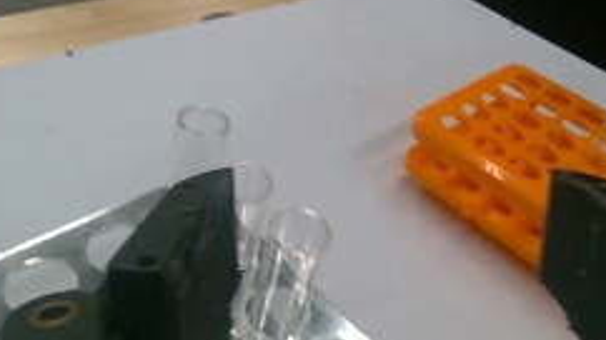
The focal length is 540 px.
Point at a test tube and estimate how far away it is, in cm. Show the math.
Position in the image: (201, 133)
Opposite edges: (177, 142), (224, 146)
Apparent span = √((224 − 177)² + (146 − 142)²) = 47 px
Real span ≈ 1.3 cm
Depth = focal length × real span ÷ apparent span = 540 × 1.3 ÷ 47 = 14.9 cm
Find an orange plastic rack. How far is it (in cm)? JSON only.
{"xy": [509, 128], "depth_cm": 31.0}
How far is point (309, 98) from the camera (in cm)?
37.6
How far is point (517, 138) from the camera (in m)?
0.308
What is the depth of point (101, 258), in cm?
15.8
